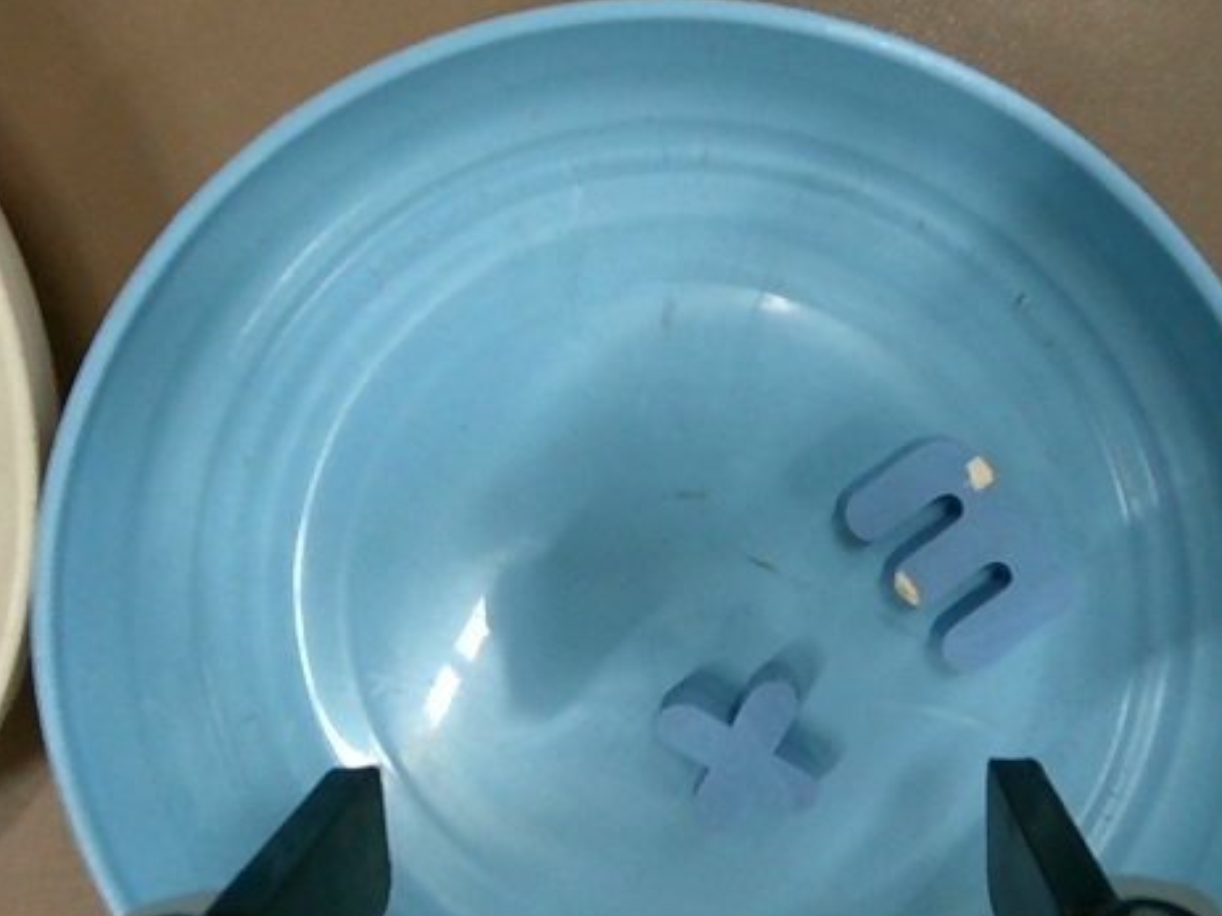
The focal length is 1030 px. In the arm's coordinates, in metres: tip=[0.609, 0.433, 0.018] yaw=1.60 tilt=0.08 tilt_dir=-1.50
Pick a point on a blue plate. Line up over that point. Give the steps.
Blue plate: at (468, 428)
Spot straight below the gripper: (691, 757)
Error right in the image ≈ -0.038 m
Error up in the image ≈ 0.055 m
Image right, in the arm's axes = (cos(yaw), sin(yaw)) = (cos(1.60), sin(1.60)) = (-0.029, 1.000)
Image up, in the arm's axes = (-sin(yaw), cos(yaw)) = (-1.000, -0.029)
Move = error right * image right + error up * image up = -0.038 * (-0.029, 1.000) + 0.055 * (-1.000, -0.029) = (-0.054, -0.040) m
Goal = tip + move = (0.609, 0.433) + (-0.054, -0.040) = (0.555, 0.393) m
Length of the move = sqrt((-0.054)^2 + (-0.040)^2) = 0.067 m
Lined up already (within 0.02 m)? 0.067 >= 0.02, so no
